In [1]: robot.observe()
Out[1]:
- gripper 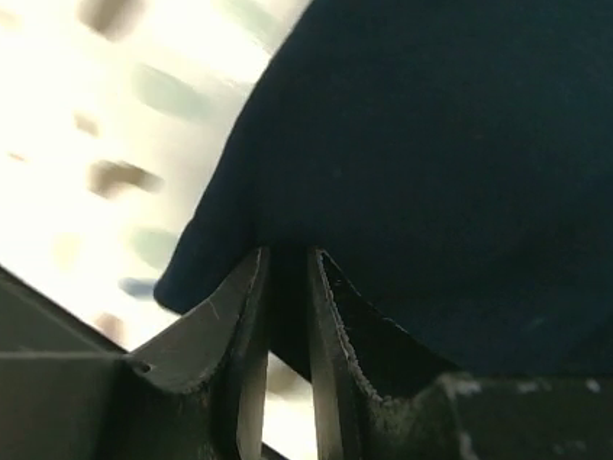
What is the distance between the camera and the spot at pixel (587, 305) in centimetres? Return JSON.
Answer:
{"result_cm": 14}
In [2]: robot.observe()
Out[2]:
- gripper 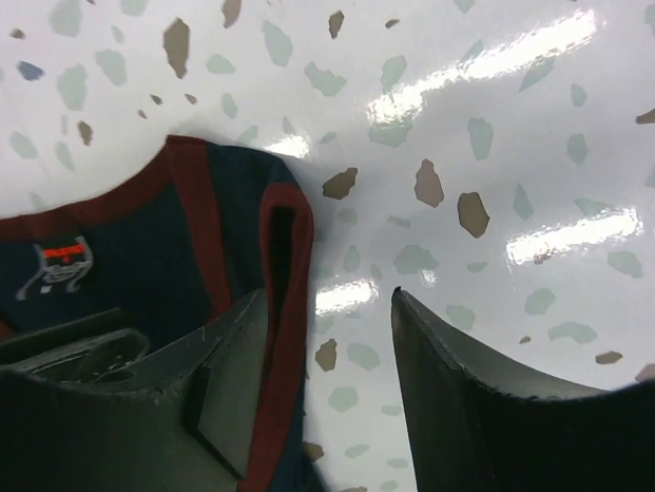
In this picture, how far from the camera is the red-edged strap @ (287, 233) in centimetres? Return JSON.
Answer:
{"result_cm": 20}
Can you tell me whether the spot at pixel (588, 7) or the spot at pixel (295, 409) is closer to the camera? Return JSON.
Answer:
{"result": "spot at pixel (588, 7)"}
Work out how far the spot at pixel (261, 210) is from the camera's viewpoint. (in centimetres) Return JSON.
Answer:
{"result_cm": 20}
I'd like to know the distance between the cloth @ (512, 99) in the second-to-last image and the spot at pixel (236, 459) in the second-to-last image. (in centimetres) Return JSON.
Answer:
{"result_cm": 10}
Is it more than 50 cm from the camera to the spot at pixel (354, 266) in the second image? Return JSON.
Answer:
{"result": false}
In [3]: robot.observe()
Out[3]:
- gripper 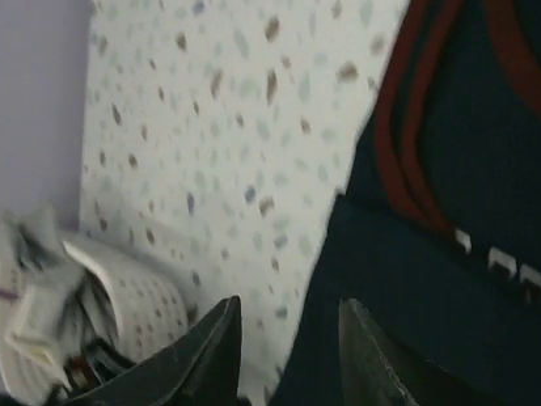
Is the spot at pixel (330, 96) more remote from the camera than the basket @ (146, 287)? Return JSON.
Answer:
{"result": false}
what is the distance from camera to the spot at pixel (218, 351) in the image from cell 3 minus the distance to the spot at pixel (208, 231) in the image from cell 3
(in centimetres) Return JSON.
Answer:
{"result_cm": -39}
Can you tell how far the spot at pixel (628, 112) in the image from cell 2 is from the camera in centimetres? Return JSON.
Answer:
{"result_cm": 15}
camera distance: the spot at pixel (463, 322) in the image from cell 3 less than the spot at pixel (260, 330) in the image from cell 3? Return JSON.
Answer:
{"result": true}
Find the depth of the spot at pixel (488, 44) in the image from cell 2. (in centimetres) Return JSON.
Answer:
{"result_cm": 16}
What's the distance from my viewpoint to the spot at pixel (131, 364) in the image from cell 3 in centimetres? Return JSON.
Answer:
{"result_cm": 41}
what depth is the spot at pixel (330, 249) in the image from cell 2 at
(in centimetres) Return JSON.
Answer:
{"result_cm": 20}
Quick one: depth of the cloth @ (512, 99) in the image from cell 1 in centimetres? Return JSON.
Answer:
{"result_cm": 13}
